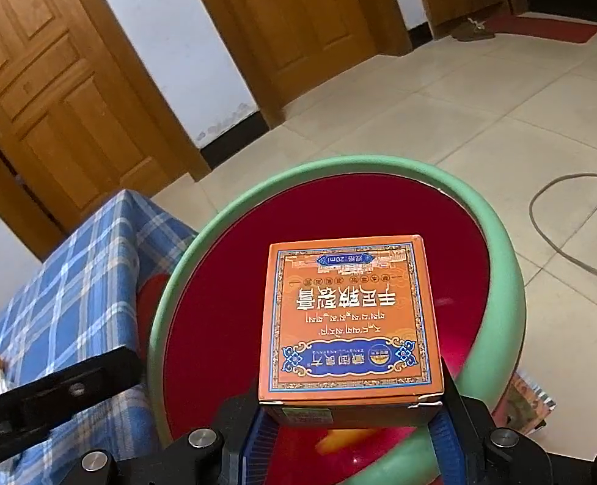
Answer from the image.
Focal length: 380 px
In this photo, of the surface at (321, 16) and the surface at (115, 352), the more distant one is the surface at (321, 16).
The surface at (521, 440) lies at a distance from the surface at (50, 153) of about 2.2 m.
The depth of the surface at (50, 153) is 1.6 m.
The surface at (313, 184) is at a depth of 0.3 m.
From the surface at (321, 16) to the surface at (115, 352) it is 2.2 m.
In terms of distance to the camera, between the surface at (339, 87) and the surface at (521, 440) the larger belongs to the surface at (339, 87).
